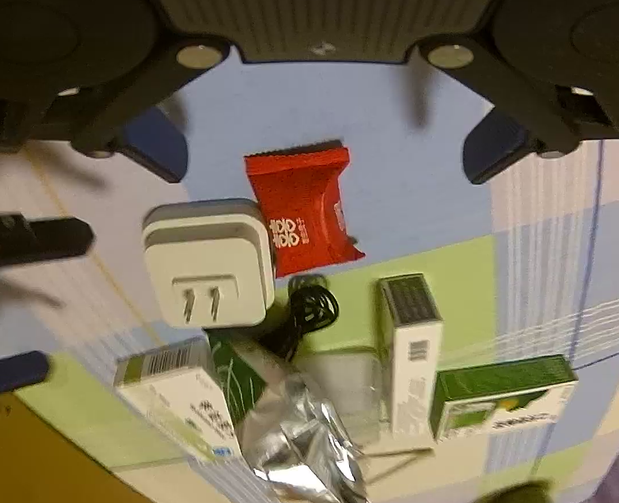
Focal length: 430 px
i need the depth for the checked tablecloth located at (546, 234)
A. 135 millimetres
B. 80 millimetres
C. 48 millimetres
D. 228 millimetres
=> D. 228 millimetres
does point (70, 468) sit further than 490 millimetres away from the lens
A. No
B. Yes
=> A. No
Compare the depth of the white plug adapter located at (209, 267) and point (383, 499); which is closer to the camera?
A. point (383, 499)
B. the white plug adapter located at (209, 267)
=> B. the white plug adapter located at (209, 267)
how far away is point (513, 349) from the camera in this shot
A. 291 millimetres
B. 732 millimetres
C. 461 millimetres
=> A. 291 millimetres
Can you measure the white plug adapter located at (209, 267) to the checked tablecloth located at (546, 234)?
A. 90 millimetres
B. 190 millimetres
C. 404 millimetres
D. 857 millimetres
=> B. 190 millimetres
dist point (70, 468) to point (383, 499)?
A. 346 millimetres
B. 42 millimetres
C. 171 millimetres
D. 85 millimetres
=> A. 346 millimetres
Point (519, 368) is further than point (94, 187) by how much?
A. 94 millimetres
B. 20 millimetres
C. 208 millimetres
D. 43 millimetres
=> A. 94 millimetres
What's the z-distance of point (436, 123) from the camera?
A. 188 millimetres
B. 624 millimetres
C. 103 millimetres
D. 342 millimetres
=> A. 188 millimetres
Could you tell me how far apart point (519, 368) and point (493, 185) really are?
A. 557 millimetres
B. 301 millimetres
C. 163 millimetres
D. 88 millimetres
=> C. 163 millimetres
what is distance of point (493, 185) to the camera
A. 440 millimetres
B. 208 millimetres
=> B. 208 millimetres
